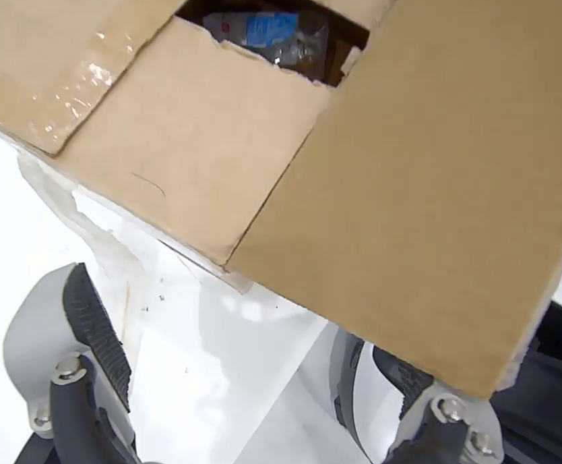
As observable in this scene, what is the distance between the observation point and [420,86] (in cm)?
17.2

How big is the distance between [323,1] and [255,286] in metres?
0.224

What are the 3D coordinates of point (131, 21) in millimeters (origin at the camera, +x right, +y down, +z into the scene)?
(-90, -128, 200)

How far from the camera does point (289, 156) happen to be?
18.8 centimetres

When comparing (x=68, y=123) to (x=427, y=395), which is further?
(x=68, y=123)

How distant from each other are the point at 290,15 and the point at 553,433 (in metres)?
0.751

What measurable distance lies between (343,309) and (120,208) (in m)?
0.131

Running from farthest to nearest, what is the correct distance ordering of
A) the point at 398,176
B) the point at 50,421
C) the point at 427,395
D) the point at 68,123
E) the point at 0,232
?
the point at 0,232 → the point at 68,123 → the point at 398,176 → the point at 427,395 → the point at 50,421

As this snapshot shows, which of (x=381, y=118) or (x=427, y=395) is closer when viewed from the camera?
(x=427, y=395)

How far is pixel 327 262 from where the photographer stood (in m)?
0.146

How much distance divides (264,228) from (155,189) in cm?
6.6

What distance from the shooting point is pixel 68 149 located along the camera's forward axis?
17.7cm

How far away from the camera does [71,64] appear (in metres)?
0.189

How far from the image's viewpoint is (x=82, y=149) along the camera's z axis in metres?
0.178

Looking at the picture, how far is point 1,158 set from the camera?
0.339 metres

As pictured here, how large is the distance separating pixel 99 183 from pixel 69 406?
0.458ft

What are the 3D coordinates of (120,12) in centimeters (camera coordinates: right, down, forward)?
(-9.8, -13.5, 20.1)

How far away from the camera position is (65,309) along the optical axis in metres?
0.076

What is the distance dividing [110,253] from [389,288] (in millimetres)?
287

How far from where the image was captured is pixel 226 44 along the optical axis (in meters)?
0.205

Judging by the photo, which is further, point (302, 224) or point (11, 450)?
point (11, 450)

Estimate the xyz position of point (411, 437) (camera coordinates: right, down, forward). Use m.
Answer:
(0.032, 0.050, 0.075)

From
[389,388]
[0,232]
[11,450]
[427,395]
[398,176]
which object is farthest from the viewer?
[389,388]
